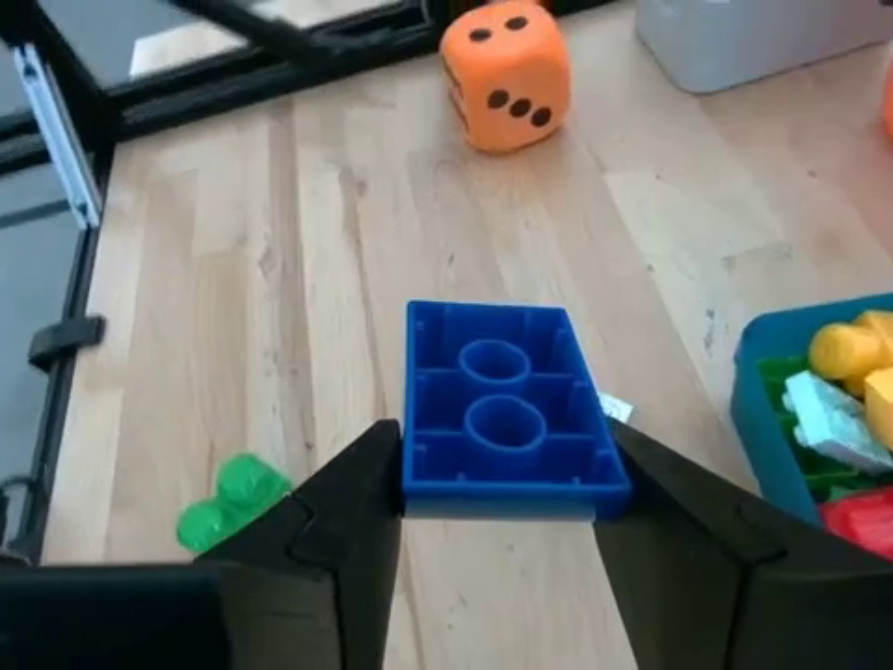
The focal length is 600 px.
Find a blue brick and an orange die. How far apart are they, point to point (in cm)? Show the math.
Blue brick: pixel (488, 449), depth ≈ 9.0 cm
Orange die: pixel (503, 49), depth ≈ 42.1 cm
Offset in the image plane ≈ 22.4 cm
Depth offset = 42.1 - 9.0 = 33.1 cm
Total distance = sqrt(offset in the image plane^2 + depth offset^2) = sqrt(22.4^2 + 33.1^2) = 40.0 cm
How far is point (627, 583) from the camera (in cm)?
8.5
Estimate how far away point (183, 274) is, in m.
0.476
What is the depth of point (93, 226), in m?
0.528
